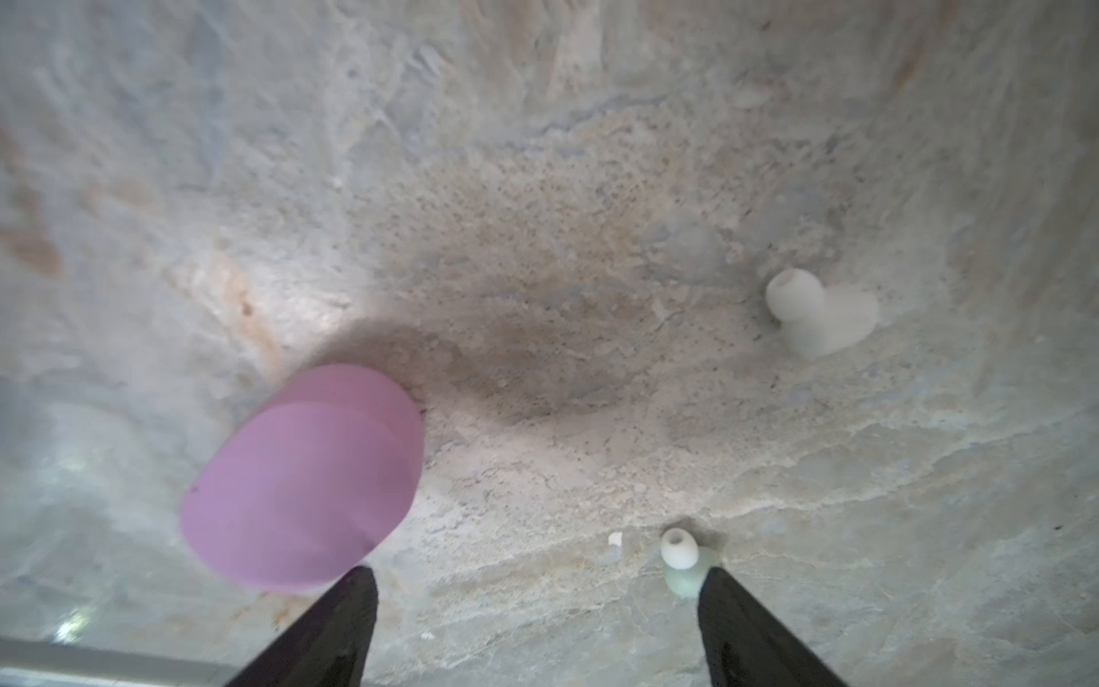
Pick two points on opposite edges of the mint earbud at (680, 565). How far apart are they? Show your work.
Actual size ~ 1.8 cm
Opposite edges: (667, 584), (696, 542)
Apparent size = sqrt((696 - 667)**2 + (584 - 542)**2) = 51 px
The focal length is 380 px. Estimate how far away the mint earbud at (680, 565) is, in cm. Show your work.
Depth = focal length * actual size / apparent size = 380 * 1.8 / 51 = 13.4 cm
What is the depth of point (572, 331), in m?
0.10
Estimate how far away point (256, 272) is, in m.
0.09
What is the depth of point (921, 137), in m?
0.09
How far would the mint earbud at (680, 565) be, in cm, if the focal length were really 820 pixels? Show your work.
Depth = focal length * actual size / apparent size = 820 * 1.8 / 51 = 28.9 cm
